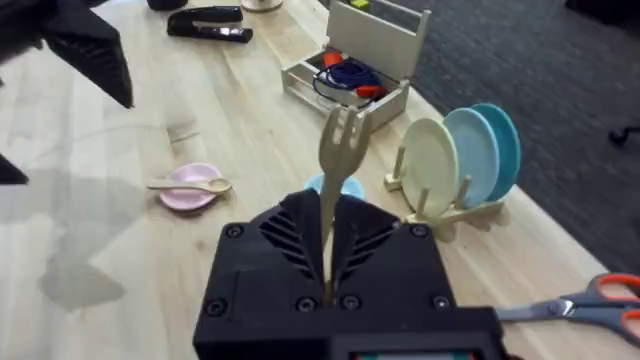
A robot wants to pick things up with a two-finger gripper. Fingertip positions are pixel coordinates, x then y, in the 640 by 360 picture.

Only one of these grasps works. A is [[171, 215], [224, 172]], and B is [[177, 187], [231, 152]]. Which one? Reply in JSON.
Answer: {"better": "A", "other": "finger_hits_object"}

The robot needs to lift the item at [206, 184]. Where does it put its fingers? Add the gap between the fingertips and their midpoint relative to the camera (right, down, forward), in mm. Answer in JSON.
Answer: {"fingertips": [[165, 212], [224, 173]], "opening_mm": 90, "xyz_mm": [-168, 23, 481]}

